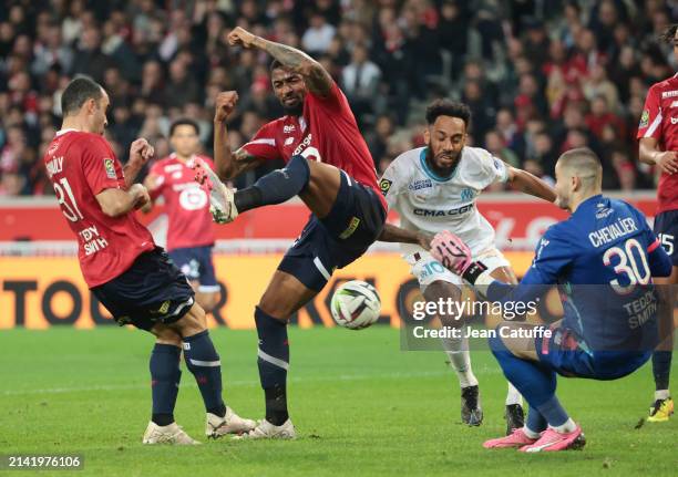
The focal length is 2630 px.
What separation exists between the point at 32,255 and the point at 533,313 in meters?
19.4

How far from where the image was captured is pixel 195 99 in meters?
41.1

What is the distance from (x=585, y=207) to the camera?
1419 centimetres

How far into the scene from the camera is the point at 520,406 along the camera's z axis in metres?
17.1

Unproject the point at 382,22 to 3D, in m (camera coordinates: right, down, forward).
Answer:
(0.69, -3.42, 41.59)

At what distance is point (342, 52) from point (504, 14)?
3.22 meters

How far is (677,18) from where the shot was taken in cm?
4016

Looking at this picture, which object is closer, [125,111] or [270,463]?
[270,463]

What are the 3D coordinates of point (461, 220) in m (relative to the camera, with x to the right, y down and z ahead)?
(0.89, -0.13, 19.11)

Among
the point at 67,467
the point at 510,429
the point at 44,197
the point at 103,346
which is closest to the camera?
the point at 67,467

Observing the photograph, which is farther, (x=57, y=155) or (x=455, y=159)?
(x=455, y=159)

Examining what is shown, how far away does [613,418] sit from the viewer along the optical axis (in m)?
18.2

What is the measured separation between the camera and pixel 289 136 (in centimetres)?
1802

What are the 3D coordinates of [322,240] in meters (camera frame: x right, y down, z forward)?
(-0.10, 0.01, 16.81)

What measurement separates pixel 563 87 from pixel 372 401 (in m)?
18.3

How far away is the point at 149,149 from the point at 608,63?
75.7ft

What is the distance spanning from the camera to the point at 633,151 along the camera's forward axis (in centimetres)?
3694

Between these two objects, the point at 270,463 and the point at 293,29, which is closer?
the point at 270,463

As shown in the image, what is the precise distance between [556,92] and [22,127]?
8540mm

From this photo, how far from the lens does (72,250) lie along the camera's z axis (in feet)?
110

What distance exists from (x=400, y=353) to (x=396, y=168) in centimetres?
981

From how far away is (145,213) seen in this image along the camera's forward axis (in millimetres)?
17766

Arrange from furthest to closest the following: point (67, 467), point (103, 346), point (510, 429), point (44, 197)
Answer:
point (44, 197), point (103, 346), point (510, 429), point (67, 467)
